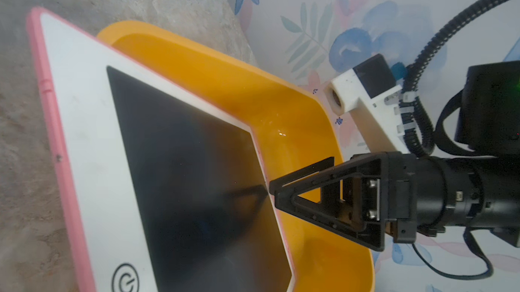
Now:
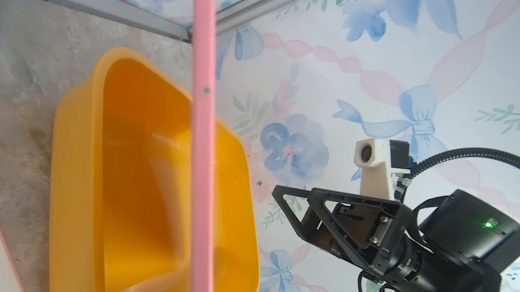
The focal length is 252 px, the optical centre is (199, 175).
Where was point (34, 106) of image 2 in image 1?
out of view
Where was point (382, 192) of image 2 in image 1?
moved
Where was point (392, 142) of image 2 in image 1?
moved
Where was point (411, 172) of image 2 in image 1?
moved
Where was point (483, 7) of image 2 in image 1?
out of view
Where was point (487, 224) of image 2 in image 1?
moved
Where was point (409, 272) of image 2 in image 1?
moved
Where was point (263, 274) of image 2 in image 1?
hidden
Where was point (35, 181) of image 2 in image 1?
out of view
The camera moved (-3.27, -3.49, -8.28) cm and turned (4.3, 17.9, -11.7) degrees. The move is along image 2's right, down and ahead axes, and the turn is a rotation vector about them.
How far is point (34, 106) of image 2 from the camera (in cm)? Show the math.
Match in image 1: out of view, so can't triangulate
Depth ≈ 19.8 cm
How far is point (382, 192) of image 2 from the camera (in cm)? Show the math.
Match in image 1: it moved, so can't triangulate
Depth ≈ 28.4 cm
